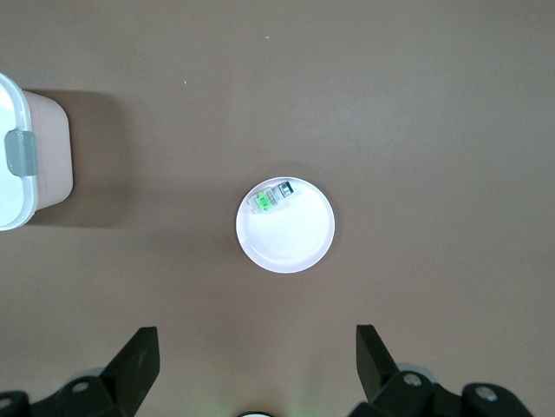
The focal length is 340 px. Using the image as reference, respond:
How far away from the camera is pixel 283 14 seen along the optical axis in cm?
57.9

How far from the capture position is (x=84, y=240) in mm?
672

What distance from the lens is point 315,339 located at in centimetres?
68.9

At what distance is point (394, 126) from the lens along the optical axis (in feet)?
1.985

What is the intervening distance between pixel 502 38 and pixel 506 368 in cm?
63.4

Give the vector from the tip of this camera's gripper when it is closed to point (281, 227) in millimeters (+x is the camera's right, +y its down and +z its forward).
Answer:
(15, -27, 482)

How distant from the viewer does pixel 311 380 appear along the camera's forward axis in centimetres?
70.6

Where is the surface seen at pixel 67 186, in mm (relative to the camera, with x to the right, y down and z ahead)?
(-398, -44, 624)

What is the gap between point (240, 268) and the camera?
0.668 meters

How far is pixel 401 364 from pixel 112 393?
70.4 cm

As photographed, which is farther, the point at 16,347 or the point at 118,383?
the point at 16,347

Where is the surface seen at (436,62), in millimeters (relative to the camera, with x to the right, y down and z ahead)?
(275, -258, 582)

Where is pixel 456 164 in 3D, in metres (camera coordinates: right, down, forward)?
(0.325, -0.083, 0.612)

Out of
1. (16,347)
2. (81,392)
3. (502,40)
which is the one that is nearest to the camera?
(81,392)

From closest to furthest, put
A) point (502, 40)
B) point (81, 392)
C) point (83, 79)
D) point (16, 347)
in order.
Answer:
point (81, 392)
point (502, 40)
point (83, 79)
point (16, 347)

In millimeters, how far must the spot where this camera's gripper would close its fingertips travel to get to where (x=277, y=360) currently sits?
596

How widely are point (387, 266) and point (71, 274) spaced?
2.104 ft

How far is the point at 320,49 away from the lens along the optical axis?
587 mm

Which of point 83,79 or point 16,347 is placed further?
point 16,347

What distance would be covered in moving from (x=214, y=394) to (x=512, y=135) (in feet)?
2.574

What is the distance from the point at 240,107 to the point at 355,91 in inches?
8.18

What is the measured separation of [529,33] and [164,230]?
74.2 cm

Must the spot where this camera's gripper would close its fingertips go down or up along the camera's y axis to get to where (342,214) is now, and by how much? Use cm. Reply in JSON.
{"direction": "up", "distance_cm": 5.2}

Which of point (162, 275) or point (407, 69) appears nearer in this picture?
point (407, 69)

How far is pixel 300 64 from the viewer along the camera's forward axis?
59.3 cm

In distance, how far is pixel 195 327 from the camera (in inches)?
27.41

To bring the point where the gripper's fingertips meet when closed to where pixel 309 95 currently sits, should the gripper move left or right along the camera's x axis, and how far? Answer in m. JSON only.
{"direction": "right", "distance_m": 0.064}
